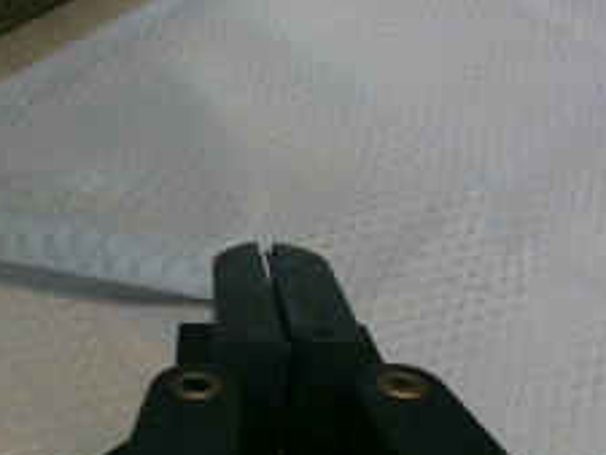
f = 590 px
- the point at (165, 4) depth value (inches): 11.9
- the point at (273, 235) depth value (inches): 9.2
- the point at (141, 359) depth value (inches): 7.8
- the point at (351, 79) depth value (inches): 11.3
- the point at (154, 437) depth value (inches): 2.4
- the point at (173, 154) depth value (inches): 9.8
